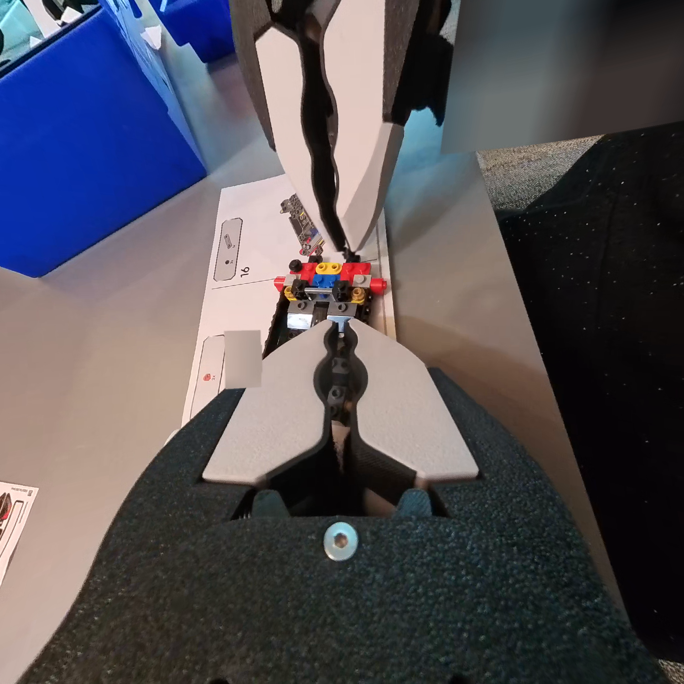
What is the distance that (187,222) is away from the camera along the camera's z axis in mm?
237

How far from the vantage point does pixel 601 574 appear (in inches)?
4.05

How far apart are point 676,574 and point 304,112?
0.24 meters

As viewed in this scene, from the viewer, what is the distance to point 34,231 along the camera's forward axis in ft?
0.75

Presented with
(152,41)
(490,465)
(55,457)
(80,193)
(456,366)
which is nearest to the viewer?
(490,465)

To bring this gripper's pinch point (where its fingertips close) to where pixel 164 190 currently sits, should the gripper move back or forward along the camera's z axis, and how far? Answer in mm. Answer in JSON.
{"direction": "forward", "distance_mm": 102}

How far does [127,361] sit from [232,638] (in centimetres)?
21.0

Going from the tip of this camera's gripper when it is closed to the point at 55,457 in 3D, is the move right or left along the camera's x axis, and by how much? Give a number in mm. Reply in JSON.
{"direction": "left", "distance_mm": 184}

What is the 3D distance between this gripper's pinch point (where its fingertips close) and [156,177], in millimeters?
218

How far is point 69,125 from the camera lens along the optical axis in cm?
18.6

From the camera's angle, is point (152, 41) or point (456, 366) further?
point (152, 41)

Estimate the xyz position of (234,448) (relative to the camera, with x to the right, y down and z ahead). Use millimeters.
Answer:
(-26, 26, 70)

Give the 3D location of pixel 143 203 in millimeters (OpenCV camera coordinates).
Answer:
(-172, -119, 248)

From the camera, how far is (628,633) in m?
0.04

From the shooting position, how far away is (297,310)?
164 mm

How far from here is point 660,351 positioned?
125 millimetres

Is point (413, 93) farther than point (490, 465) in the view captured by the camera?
Yes

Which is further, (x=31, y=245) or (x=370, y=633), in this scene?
(x=31, y=245)

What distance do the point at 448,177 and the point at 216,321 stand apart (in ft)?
0.58

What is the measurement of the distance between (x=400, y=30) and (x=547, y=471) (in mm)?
171

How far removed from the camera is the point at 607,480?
11.8 centimetres

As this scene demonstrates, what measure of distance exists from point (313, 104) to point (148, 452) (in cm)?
20.3

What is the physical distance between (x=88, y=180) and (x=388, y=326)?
0.827 ft

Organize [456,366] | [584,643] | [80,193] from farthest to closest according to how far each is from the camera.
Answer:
[80,193]
[456,366]
[584,643]

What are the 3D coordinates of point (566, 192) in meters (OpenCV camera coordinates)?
(0.153, -0.102, 0.196)

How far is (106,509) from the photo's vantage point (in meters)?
0.16

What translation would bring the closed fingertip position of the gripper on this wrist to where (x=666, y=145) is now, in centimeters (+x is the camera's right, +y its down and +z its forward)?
(17.1, -9.5, 0.7)
